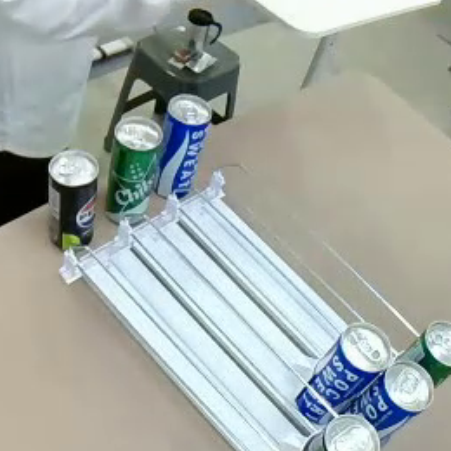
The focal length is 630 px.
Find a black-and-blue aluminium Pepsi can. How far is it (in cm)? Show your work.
Position in the image: (359, 356)
Opposite edges: (325, 355), (361, 391)
Apparent span = √((361 - 325)² + (391 - 355)²) = 51 px
Real span ≈ 4.8 cm
Distance = focal length × real span / apparent span = 630 × 4.8 / 51 = 59.3 cm
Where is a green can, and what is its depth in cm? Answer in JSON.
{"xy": [439, 349], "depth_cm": 59.6}
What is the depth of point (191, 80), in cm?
167.4
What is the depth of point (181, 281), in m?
0.720
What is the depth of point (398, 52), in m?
2.890
